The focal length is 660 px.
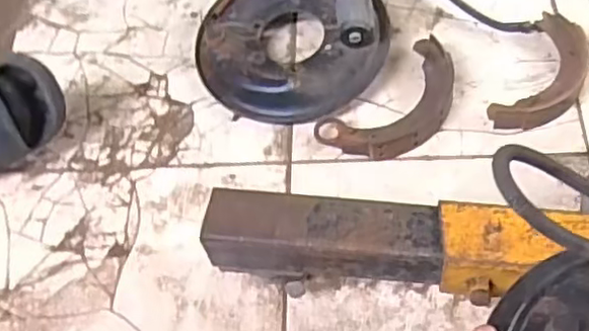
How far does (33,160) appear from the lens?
3.050 ft

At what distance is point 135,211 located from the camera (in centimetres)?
87.2

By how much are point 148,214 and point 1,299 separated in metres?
0.18

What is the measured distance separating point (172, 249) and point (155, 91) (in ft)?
0.82

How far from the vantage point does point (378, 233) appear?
62.7cm

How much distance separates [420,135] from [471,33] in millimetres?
209

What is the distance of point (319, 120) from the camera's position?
90.0 centimetres

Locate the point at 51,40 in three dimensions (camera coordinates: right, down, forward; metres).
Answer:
(-0.332, -0.170, 1.044)

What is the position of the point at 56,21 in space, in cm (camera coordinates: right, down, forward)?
(-32.9, -19.9, 106.1)

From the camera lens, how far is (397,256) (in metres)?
0.61

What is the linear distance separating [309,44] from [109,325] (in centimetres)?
46.9

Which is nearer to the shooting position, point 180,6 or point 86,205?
point 86,205

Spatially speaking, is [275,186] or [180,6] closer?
[275,186]

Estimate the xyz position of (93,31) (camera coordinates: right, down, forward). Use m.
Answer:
(-0.276, -0.186, 1.048)

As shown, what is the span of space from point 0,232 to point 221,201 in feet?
1.16

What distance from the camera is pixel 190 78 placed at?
98.0cm

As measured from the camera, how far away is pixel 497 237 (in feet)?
1.99

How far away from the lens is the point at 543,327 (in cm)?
41.6

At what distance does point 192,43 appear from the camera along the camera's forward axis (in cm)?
100.8

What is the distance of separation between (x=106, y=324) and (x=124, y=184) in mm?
191
